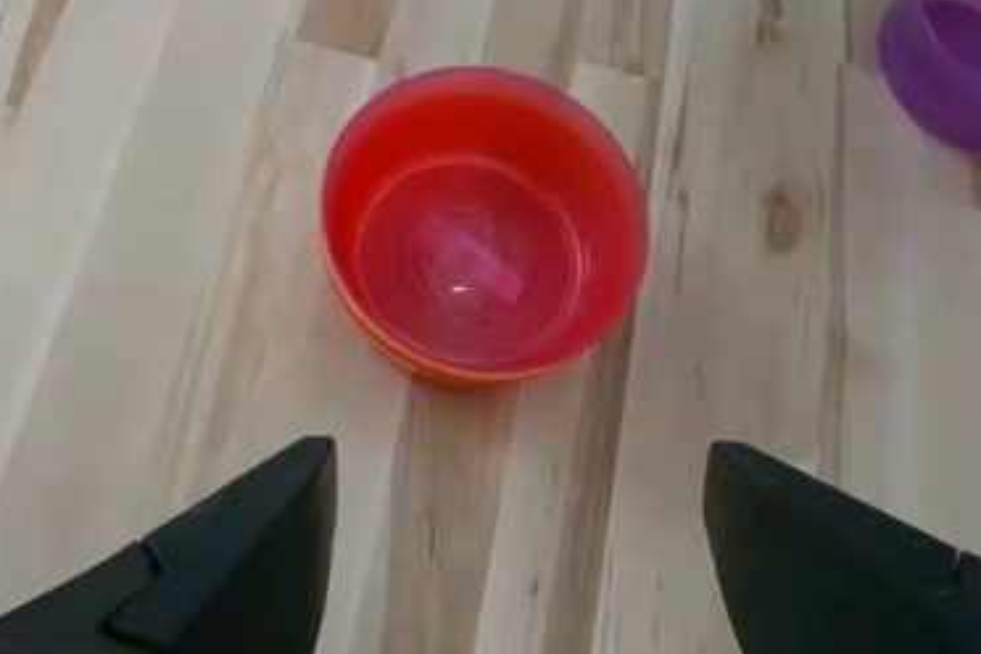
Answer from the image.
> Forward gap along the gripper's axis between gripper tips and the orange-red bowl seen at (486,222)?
25.2 centimeters from the fingertips.
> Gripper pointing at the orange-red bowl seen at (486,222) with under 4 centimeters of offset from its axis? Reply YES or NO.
YES
